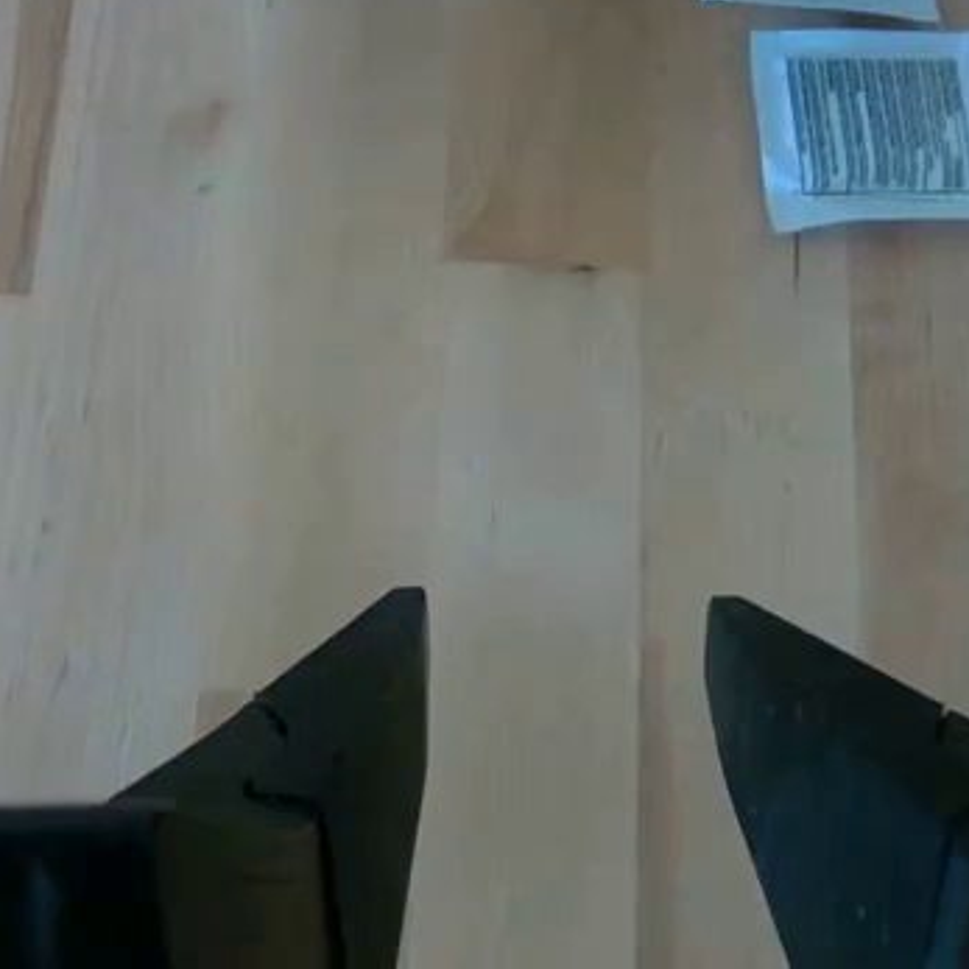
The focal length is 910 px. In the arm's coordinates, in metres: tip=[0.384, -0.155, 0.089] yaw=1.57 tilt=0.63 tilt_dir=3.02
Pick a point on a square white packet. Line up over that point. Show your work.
Square white packet: pixel (875, 99)
Where the gripper would land: (515, 671)
Gap right in the image ~ 0.082 m
Gap up in the image ~ 0.128 m
Image right, in the arm's axes = (cos(yaw), sin(yaw)) = (cos(1.57), sin(1.57)) = (0.001, 1.000)
Image up, in the arm's axes = (-sin(yaw), cos(yaw)) = (-1.000, 0.001)
Move = gap right * image right + gap up * image up = 0.082 * (0.001, 1.000) + 0.128 * (-1.000, 0.001) = (-0.128, 0.082) m
Target = tip + move = (0.384, -0.155) + (-0.128, 0.082) = (0.256, -0.073) m
Distance to move = sqrt((-0.128)**2 + 0.082**2) = 0.152 m
Already lined up (within 0.02 m)? 0.152 >= 0.02, so no
